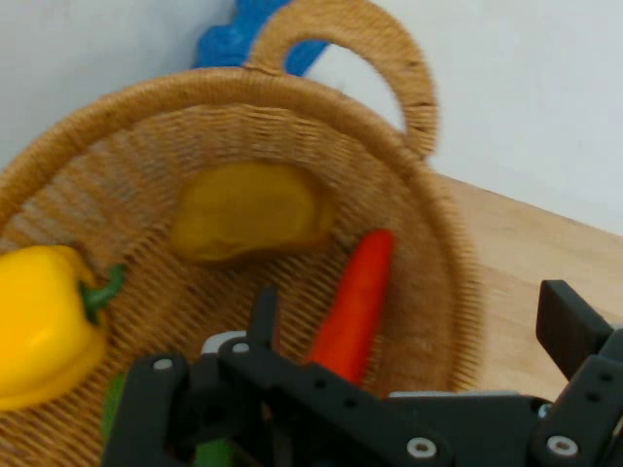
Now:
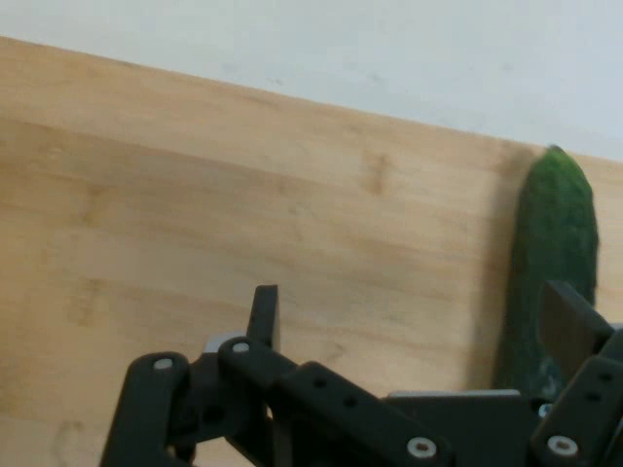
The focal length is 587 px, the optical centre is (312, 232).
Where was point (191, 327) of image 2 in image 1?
out of view
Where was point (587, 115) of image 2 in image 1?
out of view
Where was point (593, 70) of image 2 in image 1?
out of view
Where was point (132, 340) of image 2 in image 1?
out of view
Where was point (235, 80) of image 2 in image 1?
out of view
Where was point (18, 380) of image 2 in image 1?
out of view
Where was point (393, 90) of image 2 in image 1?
out of view
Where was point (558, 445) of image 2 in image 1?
on the gripper
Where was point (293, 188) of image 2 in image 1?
out of view
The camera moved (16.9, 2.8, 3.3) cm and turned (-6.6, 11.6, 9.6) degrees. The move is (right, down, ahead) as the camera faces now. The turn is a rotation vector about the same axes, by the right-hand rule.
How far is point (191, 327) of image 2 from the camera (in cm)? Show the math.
In image 1: out of view, so can't triangulate
Estimated depth ≈ 30.4 cm
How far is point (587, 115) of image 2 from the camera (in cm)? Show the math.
In image 1: out of view, so can't triangulate
Estimated depth ≈ 33.5 cm
